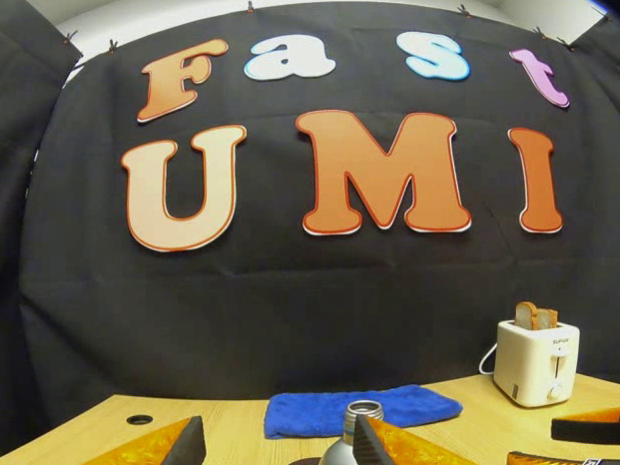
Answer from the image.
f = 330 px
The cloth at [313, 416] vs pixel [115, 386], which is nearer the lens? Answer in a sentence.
Between pixel [115, 386] and the cloth at [313, 416], the nearer to the camera turns out to be the cloth at [313, 416].
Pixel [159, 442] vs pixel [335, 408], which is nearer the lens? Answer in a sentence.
Between pixel [335, 408] and pixel [159, 442], the nearer to the camera turns out to be pixel [159, 442].
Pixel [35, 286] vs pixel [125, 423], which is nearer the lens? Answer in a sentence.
Between pixel [125, 423] and pixel [35, 286], the nearer to the camera turns out to be pixel [125, 423].
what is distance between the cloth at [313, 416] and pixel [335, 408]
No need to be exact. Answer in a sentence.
Measured in 3D, the distance from the cloth at [313, 416] to pixel [335, 408] is 0.05 m.
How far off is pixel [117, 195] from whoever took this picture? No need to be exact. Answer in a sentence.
From the viewpoint of this photo, pixel [117, 195] is 0.67 m away.
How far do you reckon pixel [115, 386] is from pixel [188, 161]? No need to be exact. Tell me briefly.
The distance of pixel [115, 386] from pixel [188, 161] is about 0.63 m.
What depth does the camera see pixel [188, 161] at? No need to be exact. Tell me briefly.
Pixel [188, 161] sits 0.69 m from the camera.
